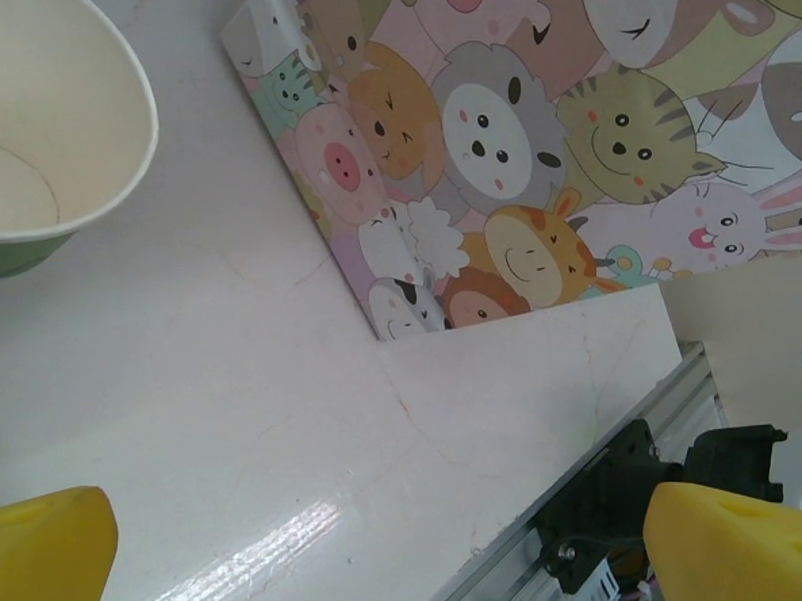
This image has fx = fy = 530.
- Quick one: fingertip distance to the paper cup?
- 20.8 cm
